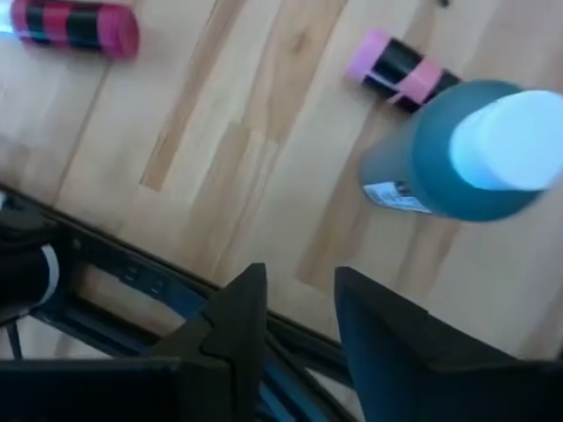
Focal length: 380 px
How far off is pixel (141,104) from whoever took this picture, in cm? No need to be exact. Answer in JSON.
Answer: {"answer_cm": 27}
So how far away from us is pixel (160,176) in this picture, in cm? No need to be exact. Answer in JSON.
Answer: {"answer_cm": 28}
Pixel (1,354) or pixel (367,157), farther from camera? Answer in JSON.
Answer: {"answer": "pixel (1,354)"}
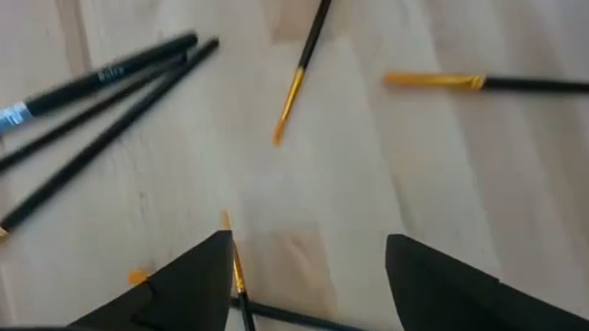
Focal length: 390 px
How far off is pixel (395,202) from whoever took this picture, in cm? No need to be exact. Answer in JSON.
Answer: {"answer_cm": 20}
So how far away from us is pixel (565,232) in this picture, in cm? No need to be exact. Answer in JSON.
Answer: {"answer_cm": 22}
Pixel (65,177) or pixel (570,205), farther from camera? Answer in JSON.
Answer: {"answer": "pixel (570,205)"}
